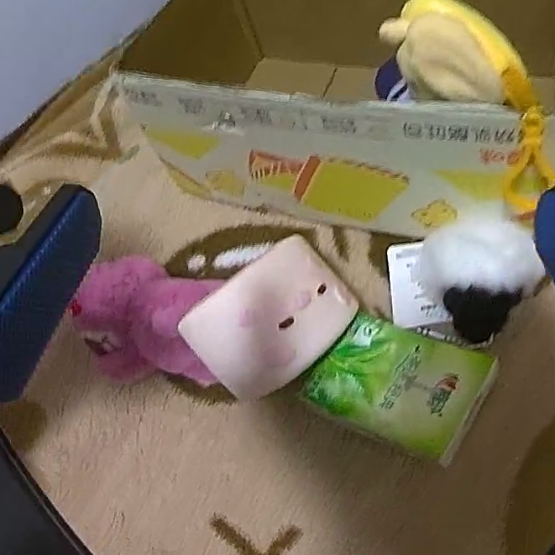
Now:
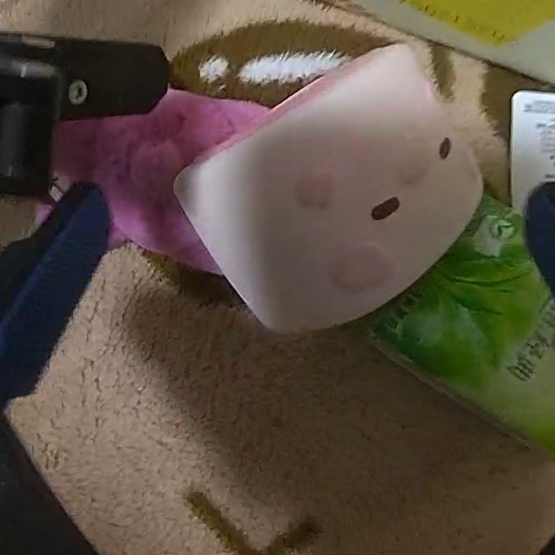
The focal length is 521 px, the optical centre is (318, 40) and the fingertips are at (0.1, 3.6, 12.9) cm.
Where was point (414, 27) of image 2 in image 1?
[318, 218]
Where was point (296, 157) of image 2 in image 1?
[236, 304]
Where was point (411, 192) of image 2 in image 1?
[302, 313]
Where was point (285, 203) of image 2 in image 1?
[232, 328]
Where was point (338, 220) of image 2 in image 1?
[261, 332]
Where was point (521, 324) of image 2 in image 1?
[384, 379]
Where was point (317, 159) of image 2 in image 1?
[247, 303]
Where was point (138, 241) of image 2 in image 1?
[163, 368]
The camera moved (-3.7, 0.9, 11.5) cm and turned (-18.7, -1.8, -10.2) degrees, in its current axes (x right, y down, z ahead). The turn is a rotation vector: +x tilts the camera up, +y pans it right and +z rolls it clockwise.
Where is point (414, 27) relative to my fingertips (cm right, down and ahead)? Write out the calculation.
Match in image 1: (318, 218)
Lens distortion: small
Without the rotation = (318, 218) rotated by (18.7, 1.8, 10.2) degrees = (319, 41)
Disparity in x = 319 - 414 = -95 px
Pixels from centre = 319 - 318 = 1 px
Depth = (focal length · move right - pixels from centre · move ahead) / disparity = (521 · (-3.7) - 1 · 11.5) / (-95) = (-1927.7 - 11.5) / (-95) = -1939.2 / (-95) = 20.4 cm
Right of the camera = (x - centre x) · depth / focal length = (414 - 318) · 20.4 / 521 = 3.8 cm
Down from the camera = (y - centre y) · depth / focal length = (27 - 40) · 20.4 / 521 = -0.5 cm
From the fingertips = (right, down, depth) - fingertips = (3.8, -0.5, 20.4) - (0.1, 3.6, 12.9) = (3.7, -4.1, 7.5) cm
Between the fingers? no
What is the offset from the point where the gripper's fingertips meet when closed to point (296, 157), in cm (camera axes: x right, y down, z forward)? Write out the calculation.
Match in image 1: (236, 304)
Lens distortion: too large to triangulate
Depth ≈ 11.2 cm
Right of the camera = (x - centre x) · depth / focal length = (296 - 318) · 11.2 / 521 = -0.5 cm
Down from the camera = (y - centre y) · depth / focal length = (157 - 40) · 11.2 / 521 = 2.5 cm
From the fingertips = (right, down, depth) - fingertips = (-0.5, 2.5, 11.2) - (0.1, 3.6, 12.9) = (-0.6, -1.1, -1.7) cm
Between the fingers? maybe
